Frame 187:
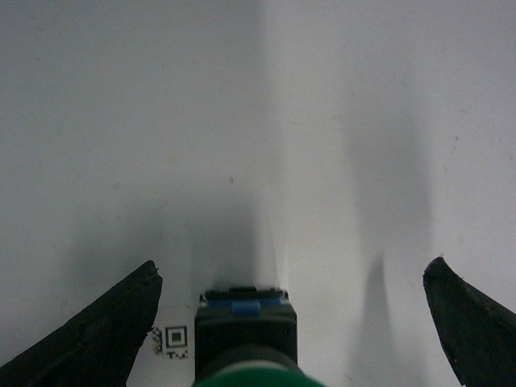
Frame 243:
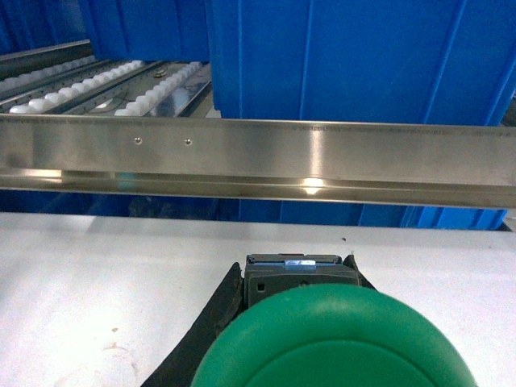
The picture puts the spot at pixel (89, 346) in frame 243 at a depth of 33.7 centimeters.
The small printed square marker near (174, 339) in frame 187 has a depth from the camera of 11.6 centimeters.
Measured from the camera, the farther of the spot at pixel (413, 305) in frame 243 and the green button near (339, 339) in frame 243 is the spot at pixel (413, 305) in frame 243.
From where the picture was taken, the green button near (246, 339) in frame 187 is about 9.4 centimeters away.
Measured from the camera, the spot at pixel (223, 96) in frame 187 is 12.8 centimeters away.
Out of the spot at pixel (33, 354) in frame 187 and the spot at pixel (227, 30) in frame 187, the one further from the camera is the spot at pixel (227, 30) in frame 187.
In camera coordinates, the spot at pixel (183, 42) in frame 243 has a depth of 77.5 centimeters.
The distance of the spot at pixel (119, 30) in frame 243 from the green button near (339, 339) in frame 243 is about 89.8 centimeters.
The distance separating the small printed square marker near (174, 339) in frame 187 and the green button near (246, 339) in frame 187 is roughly 3.6 centimeters.
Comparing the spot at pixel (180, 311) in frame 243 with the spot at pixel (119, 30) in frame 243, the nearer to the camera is the spot at pixel (180, 311) in frame 243.
